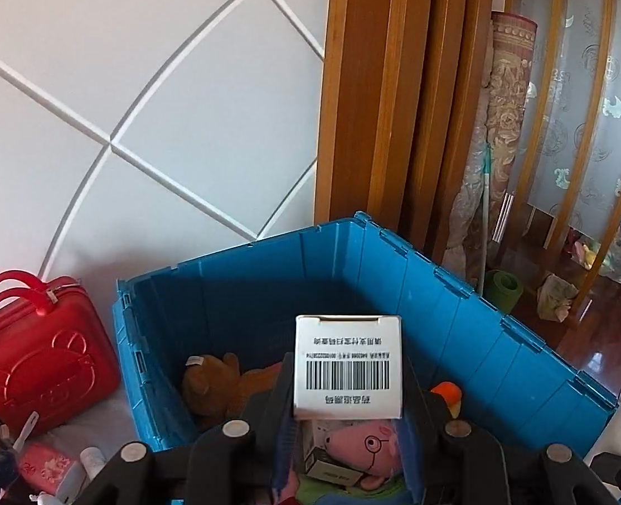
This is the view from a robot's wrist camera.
**Question:** Is the blue crate at (461, 312) less than 300 mm away from where the picture was taken?
**Answer:** nope

**Question:** How far is the pink pig plush at (367, 449) away from the blue crate at (461, 312), in millimetres?
**Answer:** Estimated: 219 mm.

**Question:** Give an estimate of the distance between point (127, 186) and the white barcode box at (348, 365). [millimetres]
**Answer:** 626 mm

**Question:** How far apart, point to point, are point (468, 429) and point (563, 491), in millimetres?
**Answer:** The distance is about 31 mm.

**Question:** Depth estimate for the pink pig plush at (367, 449), please. [millimetres]
**Answer:** Its depth is about 389 mm.

**Question:** I need to know: is the white barcode box at (348, 365) over 60 mm from the camera?
**Answer:** yep

**Question:** Looking at this photo, what's the depth of point (127, 186), in millimetres?
**Answer:** About 581 mm from the camera.

**Question:** Estimate how far from the lens point (563, 491) is. [millimetres]
**Answer:** It's roughly 45 mm from the lens.

